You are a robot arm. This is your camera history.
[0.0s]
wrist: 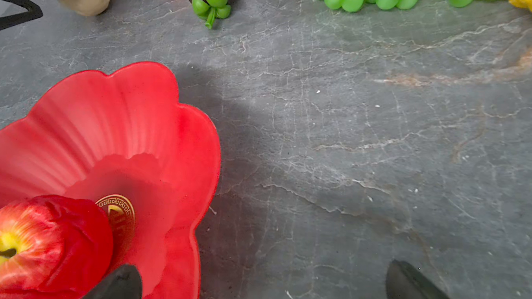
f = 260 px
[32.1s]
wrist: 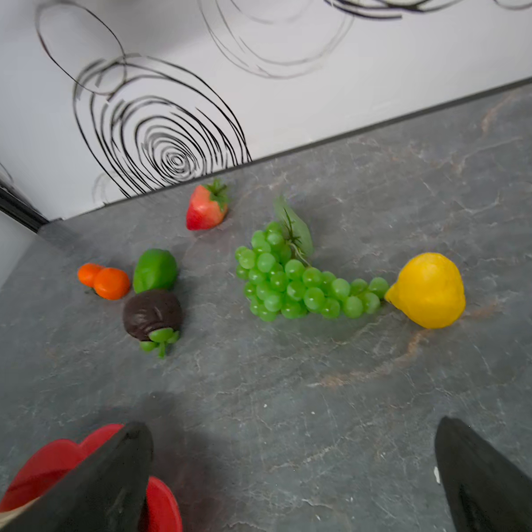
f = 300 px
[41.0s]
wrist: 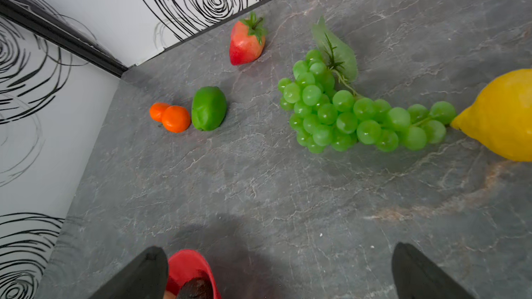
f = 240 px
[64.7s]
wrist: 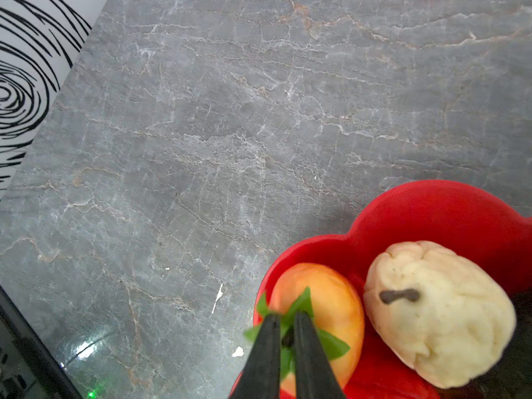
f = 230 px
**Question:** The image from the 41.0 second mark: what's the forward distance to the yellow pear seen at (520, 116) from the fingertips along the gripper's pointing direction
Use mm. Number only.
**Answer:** 67

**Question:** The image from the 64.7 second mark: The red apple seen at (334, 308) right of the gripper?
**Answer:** yes

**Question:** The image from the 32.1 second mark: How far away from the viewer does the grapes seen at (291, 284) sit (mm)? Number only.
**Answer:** 273

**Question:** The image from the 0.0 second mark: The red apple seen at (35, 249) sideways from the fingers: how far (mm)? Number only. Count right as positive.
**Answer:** -131

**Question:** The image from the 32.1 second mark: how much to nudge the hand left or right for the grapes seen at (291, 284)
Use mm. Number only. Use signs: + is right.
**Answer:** 2

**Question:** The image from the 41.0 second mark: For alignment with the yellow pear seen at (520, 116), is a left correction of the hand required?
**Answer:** no

